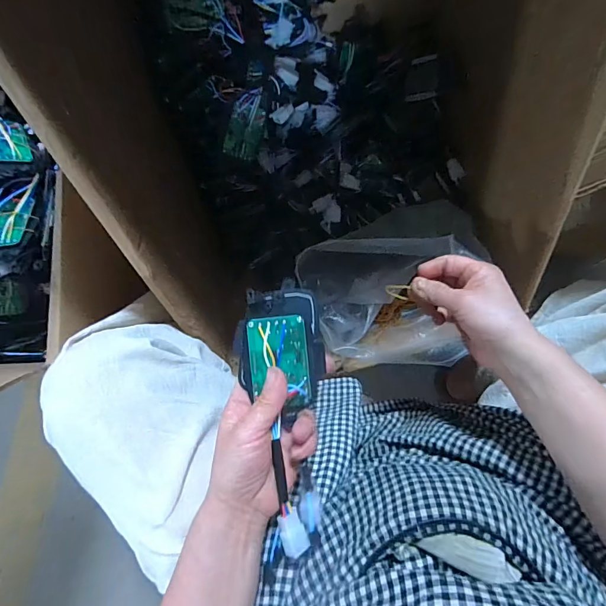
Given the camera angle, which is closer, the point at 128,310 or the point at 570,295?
the point at 128,310

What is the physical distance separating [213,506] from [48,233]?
14.26 inches

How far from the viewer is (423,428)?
46.4 centimetres

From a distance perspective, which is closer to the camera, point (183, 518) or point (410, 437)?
point (183, 518)

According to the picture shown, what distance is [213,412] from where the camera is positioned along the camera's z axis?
38.3 centimetres

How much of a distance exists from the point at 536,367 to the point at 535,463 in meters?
0.122

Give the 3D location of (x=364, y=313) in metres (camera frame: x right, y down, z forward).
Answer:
(0.084, 0.014, 0.550)

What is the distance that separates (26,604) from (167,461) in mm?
884

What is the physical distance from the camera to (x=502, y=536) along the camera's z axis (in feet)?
0.955

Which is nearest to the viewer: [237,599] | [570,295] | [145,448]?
[237,599]

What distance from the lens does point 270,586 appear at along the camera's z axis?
0.333m

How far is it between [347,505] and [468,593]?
139mm

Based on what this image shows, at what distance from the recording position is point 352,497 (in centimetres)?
35.6

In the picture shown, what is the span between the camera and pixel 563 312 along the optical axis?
0.476m

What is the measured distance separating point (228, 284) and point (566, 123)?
52.5 cm

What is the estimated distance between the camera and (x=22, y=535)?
895mm

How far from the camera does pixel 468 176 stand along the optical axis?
23.04 inches

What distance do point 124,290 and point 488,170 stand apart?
20.48 inches

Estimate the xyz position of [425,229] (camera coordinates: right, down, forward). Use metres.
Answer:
(0.175, -0.105, 0.572)

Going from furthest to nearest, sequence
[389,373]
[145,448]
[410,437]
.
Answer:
1. [389,373]
2. [410,437]
3. [145,448]

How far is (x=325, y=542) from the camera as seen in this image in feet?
1.100

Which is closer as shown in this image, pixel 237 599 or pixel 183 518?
pixel 237 599

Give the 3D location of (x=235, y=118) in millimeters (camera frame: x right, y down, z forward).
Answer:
(-97, -265, 573)
